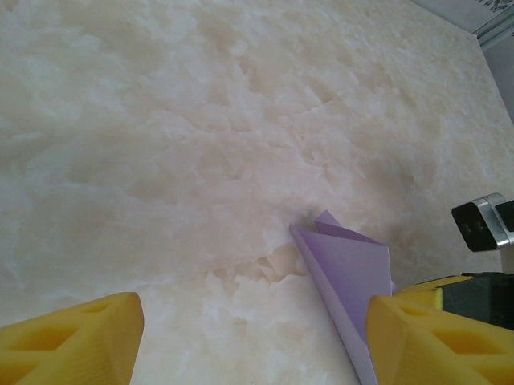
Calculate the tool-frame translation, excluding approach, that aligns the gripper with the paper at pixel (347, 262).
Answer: 6.4 cm right / 6.4 cm down
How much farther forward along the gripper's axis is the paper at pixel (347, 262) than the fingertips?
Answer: 10.5 cm
